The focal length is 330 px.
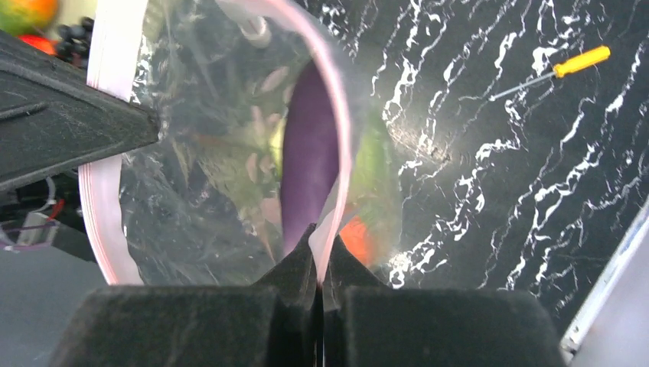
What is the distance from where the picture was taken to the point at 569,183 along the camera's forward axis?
18.91 inches

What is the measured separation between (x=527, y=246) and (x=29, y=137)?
1.855 feet

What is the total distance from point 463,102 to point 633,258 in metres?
0.350

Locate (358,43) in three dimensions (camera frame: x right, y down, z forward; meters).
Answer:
(0.048, -0.203, 0.469)

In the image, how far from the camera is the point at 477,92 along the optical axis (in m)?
0.471

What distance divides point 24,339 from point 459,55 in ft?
2.654

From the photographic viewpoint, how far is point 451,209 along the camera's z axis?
490mm

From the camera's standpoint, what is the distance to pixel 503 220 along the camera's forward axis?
48.9cm

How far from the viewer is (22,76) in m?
0.110

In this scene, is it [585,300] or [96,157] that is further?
[585,300]

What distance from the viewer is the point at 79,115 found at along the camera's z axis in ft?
0.391

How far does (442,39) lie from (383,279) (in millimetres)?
359

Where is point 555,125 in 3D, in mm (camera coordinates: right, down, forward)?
(331, -89, 472)

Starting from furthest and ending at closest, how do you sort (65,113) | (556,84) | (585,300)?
(585,300) → (556,84) → (65,113)

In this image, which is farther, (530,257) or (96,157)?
(530,257)

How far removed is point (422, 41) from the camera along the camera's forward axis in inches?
18.33

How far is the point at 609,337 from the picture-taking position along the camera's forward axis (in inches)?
19.32

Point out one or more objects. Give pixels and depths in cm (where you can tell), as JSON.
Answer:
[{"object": "orange-handled stick", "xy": [569, 66], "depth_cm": 44.9}, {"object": "mango", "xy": [27, 11]}, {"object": "strip", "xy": [321, 239]}]
